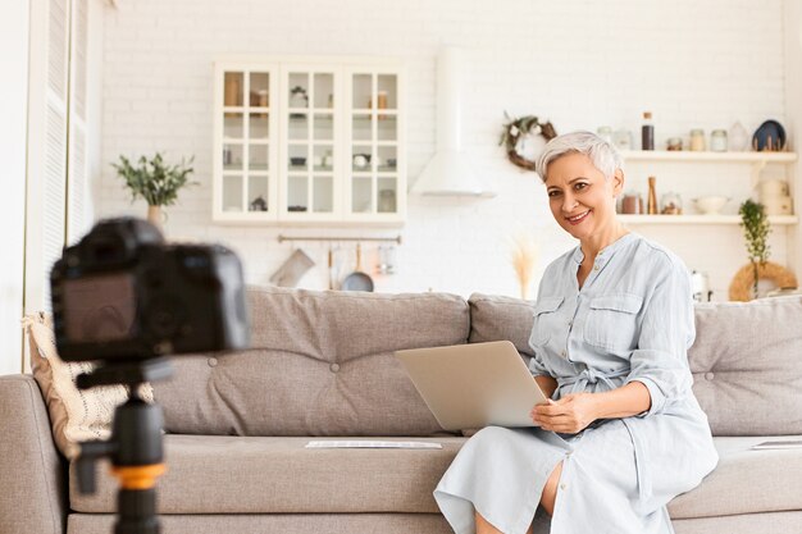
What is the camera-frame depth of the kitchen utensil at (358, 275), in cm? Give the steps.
Opposite edges: (358, 243), (358, 292)
Actual span across the line of sight ≈ 29.4 cm
Span in the image = 292 − 243 = 49 px
Focal length ≈ 1010 px
Distance from the camera = focal length × actual span ÷ span in the image = 1010 × 29.4 ÷ 49 = 606.0 cm
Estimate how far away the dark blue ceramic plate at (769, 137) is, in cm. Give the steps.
Opposite edges: (752, 135), (786, 135)
Actual span across the line of sight ≈ 21.5 cm
Span in the image = 786 − 752 = 34 px
Distance from the camera = focal length × actual span ÷ span in the image = 1010 × 21.5 ÷ 34 = 638.7 cm
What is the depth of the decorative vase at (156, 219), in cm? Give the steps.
Opposite edges: (158, 205), (158, 229)
Actual span across the line of sight ≈ 13.7 cm
Span in the image = 229 − 205 = 24 px
Distance from the camera = focal length × actual span ÷ span in the image = 1010 × 13.7 ÷ 24 = 576.5 cm
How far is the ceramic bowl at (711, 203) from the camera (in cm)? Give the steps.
Opposite edges: (695, 203), (727, 201)
Actual span across the line of sight ≈ 20.2 cm
Span in the image = √((727 − 695)² + (203 − 201)²) = 32 px
Distance from the camera = focal length × actual span ÷ span in the image = 1010 × 20.2 ÷ 32 = 637.6 cm
